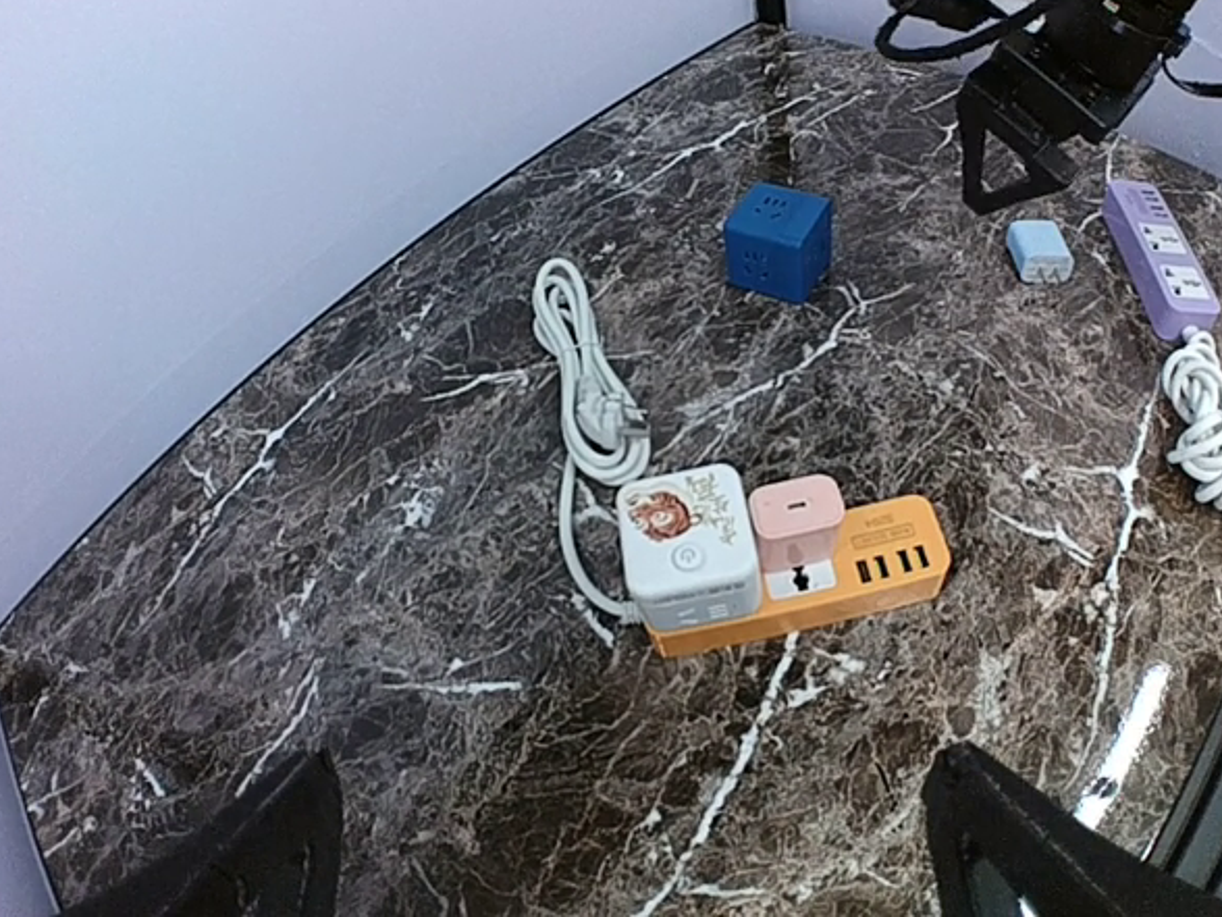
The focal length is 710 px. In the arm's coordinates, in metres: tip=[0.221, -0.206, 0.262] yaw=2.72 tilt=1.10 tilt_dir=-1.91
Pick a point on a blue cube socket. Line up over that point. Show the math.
Blue cube socket: at (778, 229)
Where the gripper would land: (726, 869)
Gap right in the image ≈ 0.069 m
Gap up in the image ≈ 0.369 m
Image right, in the arm's axes = (cos(yaw), sin(yaw)) = (cos(2.72), sin(2.72)) = (-0.912, 0.409)
Image up, in the arm's axes = (-sin(yaw), cos(yaw)) = (-0.409, -0.912)
Move = gap right · image right + gap up · image up = 0.069 · (-0.912, 0.409) + 0.369 · (-0.409, -0.912) = (-0.214, -0.308) m
Target = tip + move = (0.221, -0.206) + (-0.214, -0.308) = (0.007, -0.514) m
Length of the move = √((-0.214)² + (-0.308)²) = 0.375 m
Already lined up (within 0.02 m)? 0.375 ≥ 0.02, so no
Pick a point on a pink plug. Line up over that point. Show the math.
Pink plug: at (797, 512)
Where the gripper would land: (726, 869)
Gap right in the image ≈ 0.045 m
Gap up in the image ≈ 0.148 m
Image right, in the arm's axes = (cos(yaw), sin(yaw)) = (cos(2.72), sin(2.72)) = (-0.912, 0.409)
Image up, in the arm's axes = (-sin(yaw), cos(yaw)) = (-0.409, -0.912)
Move = gap right · image right + gap up · image up = 0.045 · (-0.912, 0.409) + 0.148 · (-0.409, -0.912) = (-0.102, -0.117) m
Target = tip + move = (0.221, -0.206) + (-0.102, -0.117) = (0.119, -0.323) m
Length of the move = √((-0.102)² + (-0.117)²) = 0.155 m
Already lined up (within 0.02 m)? 0.155 ≥ 0.02, so no
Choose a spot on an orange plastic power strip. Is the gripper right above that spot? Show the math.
Orange plastic power strip: at (894, 558)
Where the gripper would land: (726, 869)
Gap right in the image ≈ 0.096 m
Gap up in the image ≈ 0.140 m
Image right, in the arm's axes = (cos(yaw), sin(yaw)) = (cos(2.72), sin(2.72)) = (-0.912, 0.409)
Image up, in the arm's axes = (-sin(yaw), cos(yaw)) = (-0.409, -0.912)
Move = gap right · image right + gap up · image up = 0.096 · (-0.912, 0.409) + 0.140 · (-0.409, -0.912) = (-0.145, -0.088) m
Target = tip + move = (0.221, -0.206) + (-0.145, -0.088) = (0.076, -0.294) m
Length of the move = √((-0.145)² + (-0.088)²) = 0.170 m
Lined up (within 0.02 m)? 0.170 ≥ 0.02, so no
